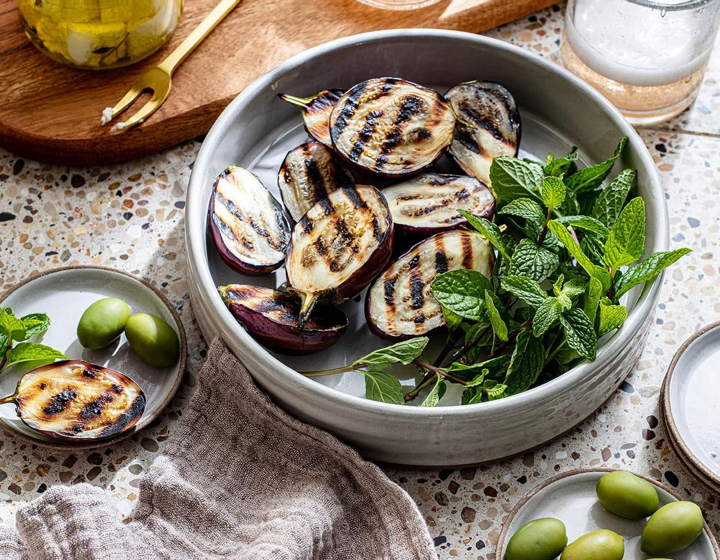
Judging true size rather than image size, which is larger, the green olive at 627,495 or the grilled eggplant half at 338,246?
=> grilled eggplant half
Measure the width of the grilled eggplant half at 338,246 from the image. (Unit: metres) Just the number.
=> 0.043
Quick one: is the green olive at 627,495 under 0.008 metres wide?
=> no
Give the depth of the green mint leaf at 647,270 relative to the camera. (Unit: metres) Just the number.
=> 0.579
